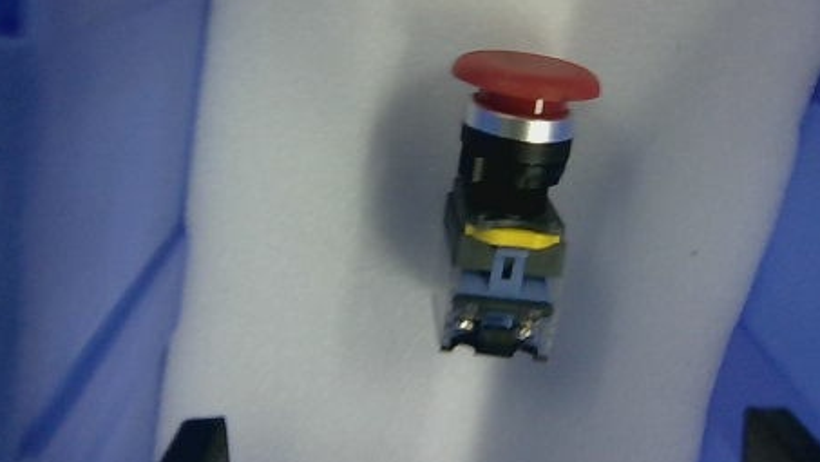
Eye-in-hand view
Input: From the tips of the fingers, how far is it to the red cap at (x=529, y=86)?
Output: 9 centimetres
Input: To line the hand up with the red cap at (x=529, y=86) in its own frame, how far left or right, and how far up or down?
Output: right: 2 centimetres, then up: 6 centimetres
